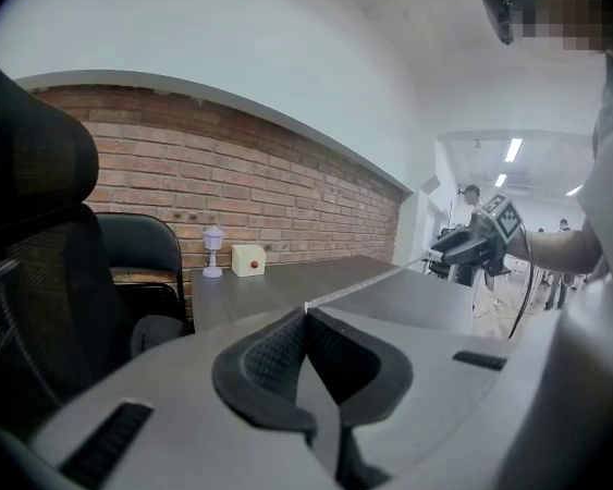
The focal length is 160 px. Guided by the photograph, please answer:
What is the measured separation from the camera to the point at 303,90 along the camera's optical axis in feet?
1.822

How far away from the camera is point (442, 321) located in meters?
0.427

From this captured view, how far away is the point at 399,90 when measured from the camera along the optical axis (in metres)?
1.091

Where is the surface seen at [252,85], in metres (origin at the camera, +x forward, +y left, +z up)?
(0.429, 0.208, 0.596)

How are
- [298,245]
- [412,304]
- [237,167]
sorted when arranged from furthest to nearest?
[298,245] → [237,167] → [412,304]

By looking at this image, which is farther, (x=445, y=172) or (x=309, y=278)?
(x=445, y=172)

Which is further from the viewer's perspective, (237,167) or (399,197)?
(399,197)

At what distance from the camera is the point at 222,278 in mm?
587

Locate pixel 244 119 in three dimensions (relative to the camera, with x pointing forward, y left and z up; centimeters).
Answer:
(57.3, 27.8, 55.2)

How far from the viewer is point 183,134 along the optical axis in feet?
1.484

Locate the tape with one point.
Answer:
(364,285)

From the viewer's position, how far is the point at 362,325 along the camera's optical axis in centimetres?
8.2

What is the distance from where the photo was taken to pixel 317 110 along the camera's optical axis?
0.629m

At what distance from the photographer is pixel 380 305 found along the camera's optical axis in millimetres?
537

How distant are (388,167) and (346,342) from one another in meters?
1.375

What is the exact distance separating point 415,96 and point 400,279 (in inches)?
92.80

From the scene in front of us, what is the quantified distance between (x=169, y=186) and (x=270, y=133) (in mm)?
507

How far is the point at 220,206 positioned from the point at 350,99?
949 millimetres
